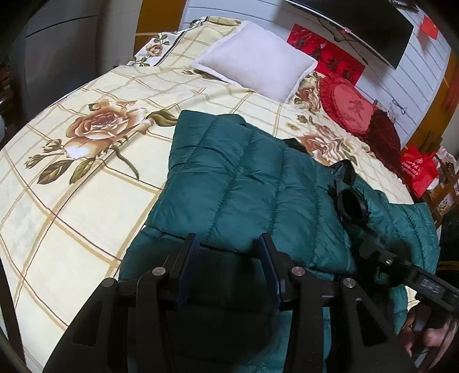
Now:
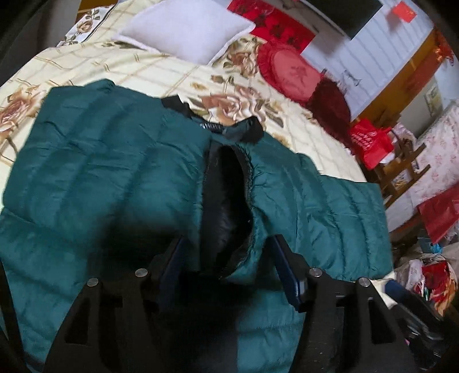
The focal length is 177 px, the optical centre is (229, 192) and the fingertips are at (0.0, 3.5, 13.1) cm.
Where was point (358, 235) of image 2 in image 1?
[415, 245]
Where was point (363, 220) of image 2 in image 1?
[418, 233]
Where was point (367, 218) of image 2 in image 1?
[420, 231]
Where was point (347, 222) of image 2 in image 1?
[408, 236]
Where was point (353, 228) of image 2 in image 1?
[412, 240]
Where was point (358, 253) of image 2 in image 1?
[417, 258]
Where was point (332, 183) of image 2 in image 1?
[395, 208]
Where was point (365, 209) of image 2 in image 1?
[419, 224]
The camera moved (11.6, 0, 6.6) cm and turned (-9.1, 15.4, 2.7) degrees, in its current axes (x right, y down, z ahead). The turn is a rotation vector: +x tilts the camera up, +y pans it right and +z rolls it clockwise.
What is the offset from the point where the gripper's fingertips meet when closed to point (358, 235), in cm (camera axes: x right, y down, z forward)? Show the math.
In image 1: (415, 245)
Lens distortion: too large to triangulate
Estimated depth ≈ 18.3 cm
Right of the camera ≈ 17.0 cm
Down from the camera ≈ 5.7 cm
From the fingertips = (right, down, depth) - fingertips = (17.0, 5.7, 18.3) - (0.0, 3.5, 13.1) = (17.0, 2.2, 5.2) cm
Between the fingers? no
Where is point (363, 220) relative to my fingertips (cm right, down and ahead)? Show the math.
In image 1: (418, 233)
Lens distortion: too large to triangulate
Estimated depth ≈ 19.8 cm
Right of the camera ≈ 19.3 cm
Down from the camera ≈ 4.0 cm
From the fingertips = (right, down, depth) - fingertips = (19.3, 4.0, 19.8) - (0.0, 3.5, 13.1) = (19.3, 0.5, 6.7) cm
Between the fingers? no
